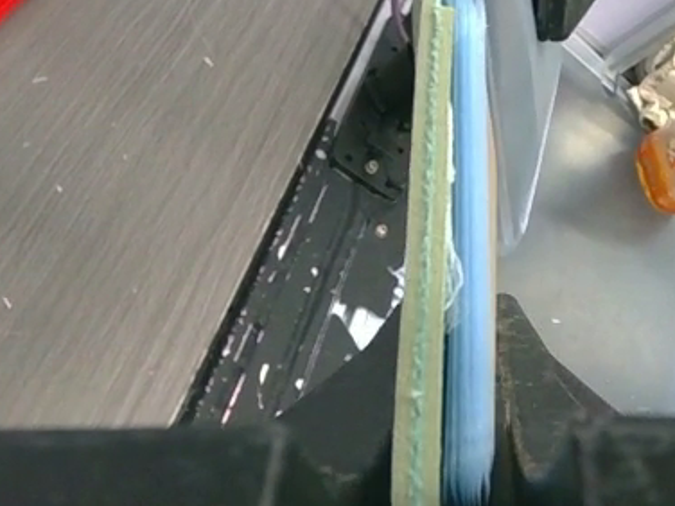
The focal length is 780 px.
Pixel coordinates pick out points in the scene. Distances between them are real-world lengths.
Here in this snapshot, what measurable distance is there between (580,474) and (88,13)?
0.590 meters

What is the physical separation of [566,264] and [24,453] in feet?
2.447

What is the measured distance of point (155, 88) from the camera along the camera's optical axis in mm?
571

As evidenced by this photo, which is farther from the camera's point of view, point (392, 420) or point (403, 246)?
point (403, 246)

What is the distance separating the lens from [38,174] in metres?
0.507

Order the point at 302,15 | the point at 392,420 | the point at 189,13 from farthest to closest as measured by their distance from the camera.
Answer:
the point at 302,15 → the point at 189,13 → the point at 392,420

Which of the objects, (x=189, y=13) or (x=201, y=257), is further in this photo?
(x=189, y=13)

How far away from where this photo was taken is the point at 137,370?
49.6 cm

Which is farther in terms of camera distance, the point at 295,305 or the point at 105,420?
the point at 295,305

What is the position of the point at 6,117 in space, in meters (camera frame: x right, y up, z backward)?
(-0.200, 0.084, -0.510)

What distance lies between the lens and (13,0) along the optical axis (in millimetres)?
510

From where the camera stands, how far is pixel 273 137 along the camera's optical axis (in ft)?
2.010

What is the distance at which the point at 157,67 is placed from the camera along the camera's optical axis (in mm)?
579

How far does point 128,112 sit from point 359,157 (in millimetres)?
183

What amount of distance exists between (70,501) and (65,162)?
0.513m

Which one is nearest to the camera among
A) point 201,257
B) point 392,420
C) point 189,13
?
point 392,420

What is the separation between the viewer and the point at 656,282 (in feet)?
2.680

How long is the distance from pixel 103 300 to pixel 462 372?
0.444m

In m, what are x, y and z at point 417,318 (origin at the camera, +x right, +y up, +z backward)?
(0.009, -0.007, -0.082)

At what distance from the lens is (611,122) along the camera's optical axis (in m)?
0.885

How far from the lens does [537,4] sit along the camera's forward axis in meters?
0.134

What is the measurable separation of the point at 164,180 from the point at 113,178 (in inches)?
1.31

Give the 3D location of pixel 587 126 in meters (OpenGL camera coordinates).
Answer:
(0.287, 0.145, -0.852)
